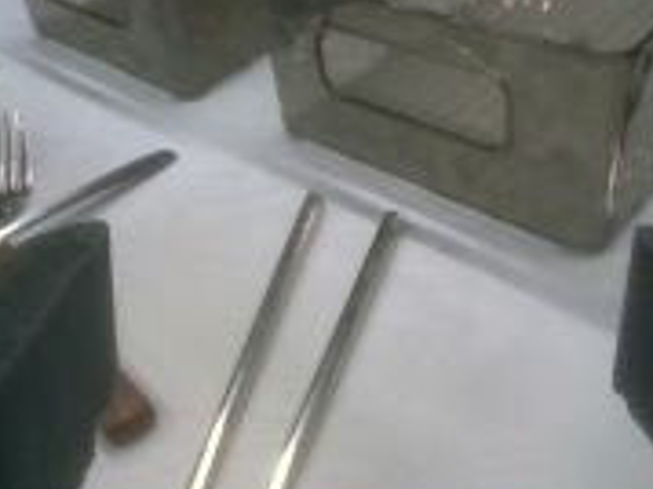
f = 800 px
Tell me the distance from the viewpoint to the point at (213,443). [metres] ~0.230 m.
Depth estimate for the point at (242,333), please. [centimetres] ~26.4 cm.
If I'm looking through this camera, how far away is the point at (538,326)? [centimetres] ~25.2 cm.
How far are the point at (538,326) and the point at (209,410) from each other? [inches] ~4.1 in.
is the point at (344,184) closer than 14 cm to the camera No.
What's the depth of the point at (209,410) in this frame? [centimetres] ~24.1 cm.
